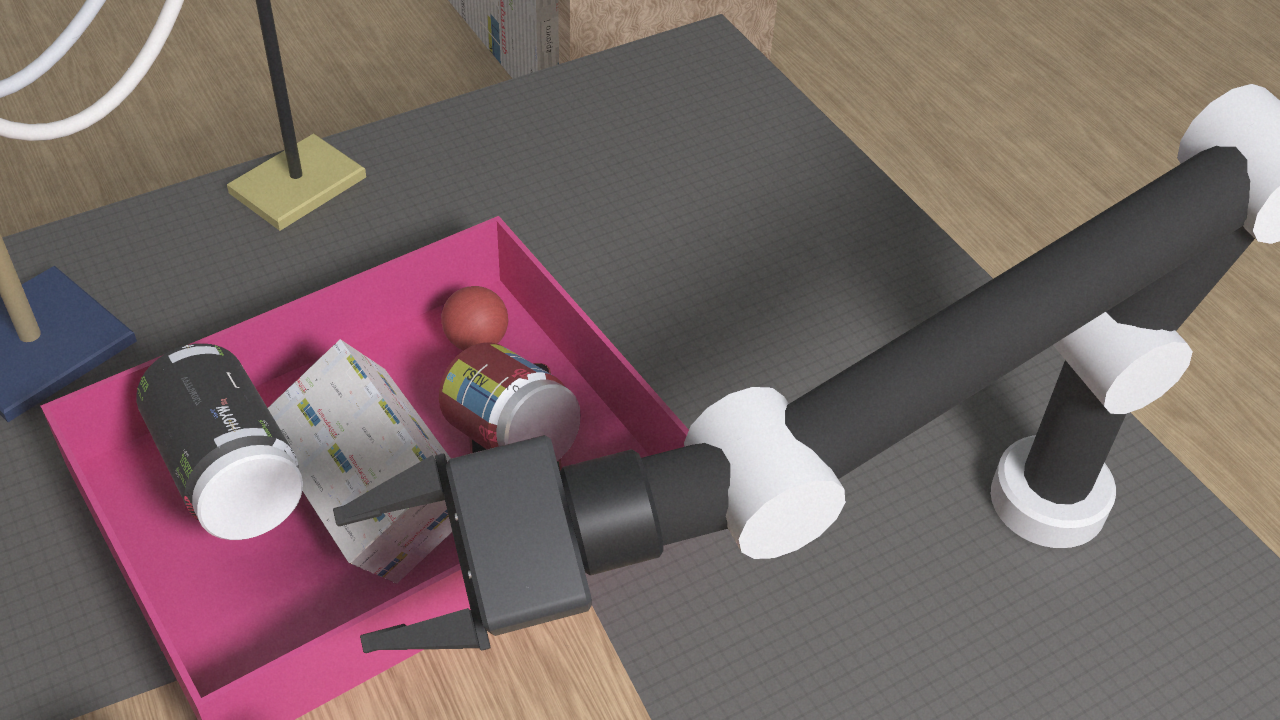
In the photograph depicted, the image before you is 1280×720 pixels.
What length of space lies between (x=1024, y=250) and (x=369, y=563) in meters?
1.865

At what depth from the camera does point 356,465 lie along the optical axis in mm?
1035

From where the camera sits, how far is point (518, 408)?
1044 mm

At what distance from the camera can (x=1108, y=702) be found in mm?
1017

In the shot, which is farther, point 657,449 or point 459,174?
point 459,174

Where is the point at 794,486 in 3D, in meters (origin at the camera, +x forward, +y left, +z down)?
(0.796, -0.087, 0.071)

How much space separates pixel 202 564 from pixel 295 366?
202 millimetres

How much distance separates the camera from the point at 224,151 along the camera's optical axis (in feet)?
8.925

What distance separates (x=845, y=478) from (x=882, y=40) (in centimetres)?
208.0

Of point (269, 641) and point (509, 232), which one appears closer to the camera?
point (269, 641)

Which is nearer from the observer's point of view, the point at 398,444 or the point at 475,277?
the point at 398,444

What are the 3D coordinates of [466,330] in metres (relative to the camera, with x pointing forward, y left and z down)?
(1.178, 0.145, -0.025)

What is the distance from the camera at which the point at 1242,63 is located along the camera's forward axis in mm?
3028

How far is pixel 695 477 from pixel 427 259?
0.468 metres

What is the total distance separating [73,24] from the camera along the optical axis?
1.070 meters

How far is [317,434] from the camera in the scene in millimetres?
1061

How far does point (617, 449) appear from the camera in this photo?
115.1cm

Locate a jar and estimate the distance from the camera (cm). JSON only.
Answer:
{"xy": [507, 399], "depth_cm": 105.5}
